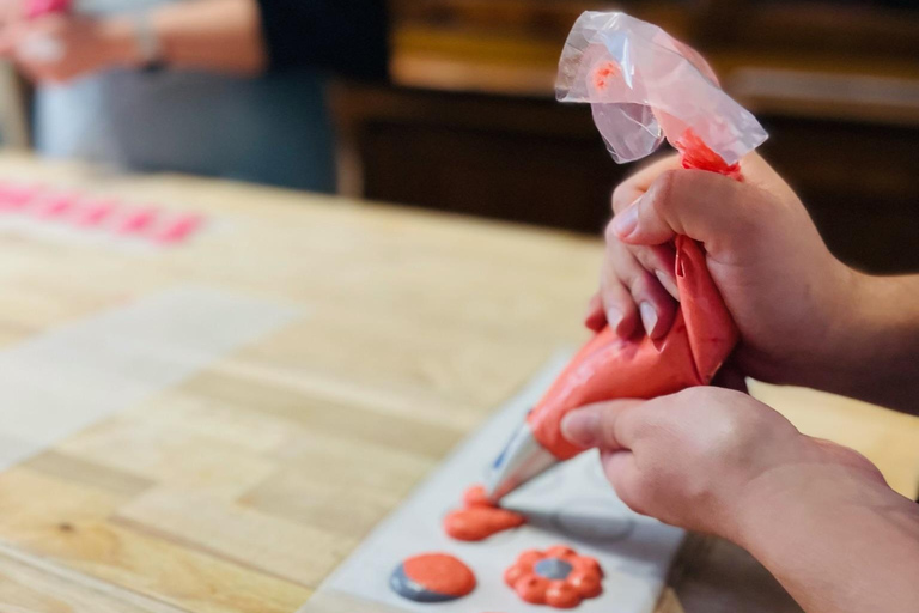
Query: Compute the depth of the piping bag in camera coordinates. Tell me briefly.
Result: Approximately 662mm.
Query: Camera-to-point (x=686, y=498) range? Tell me briefly.
Result: I'd estimate 661mm.
Query: What's the spatial distance between the piping bag @ (x=633, y=129) and point (x=516, y=490)? Tell me briefly.
Result: approx 233mm
Query: How far would I have to move to get from point (x=686, y=498) to point (x=350, y=505) in a straight line? Tell me briefly.
Result: Just about 209mm.
